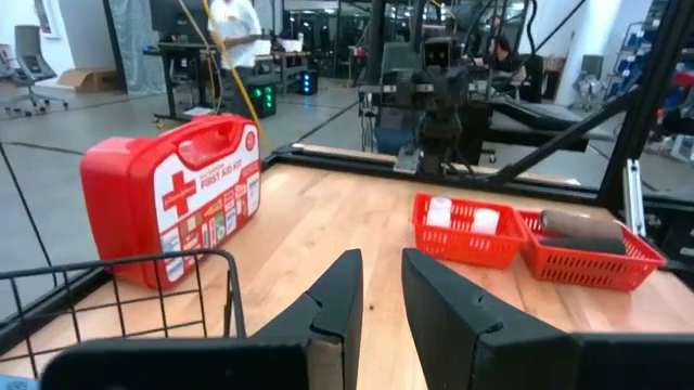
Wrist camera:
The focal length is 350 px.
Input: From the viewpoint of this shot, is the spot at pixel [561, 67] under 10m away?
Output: yes
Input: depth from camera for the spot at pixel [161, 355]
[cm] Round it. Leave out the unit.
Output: 3
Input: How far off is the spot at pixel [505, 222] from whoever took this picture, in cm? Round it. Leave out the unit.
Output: 55
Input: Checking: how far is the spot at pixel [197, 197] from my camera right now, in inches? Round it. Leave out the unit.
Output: 17
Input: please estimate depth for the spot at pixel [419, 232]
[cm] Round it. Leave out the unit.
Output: 49
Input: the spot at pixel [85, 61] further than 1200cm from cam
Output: no
